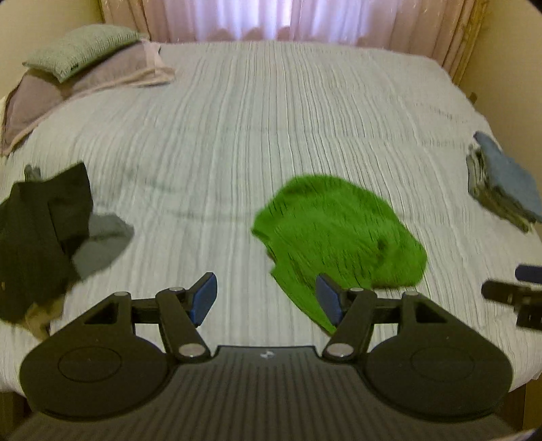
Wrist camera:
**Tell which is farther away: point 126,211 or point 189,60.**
It would be point 189,60.

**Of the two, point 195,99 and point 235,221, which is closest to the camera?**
Going with point 235,221.

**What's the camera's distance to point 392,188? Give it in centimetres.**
It's roughly 55.5 centimeters from the lens.

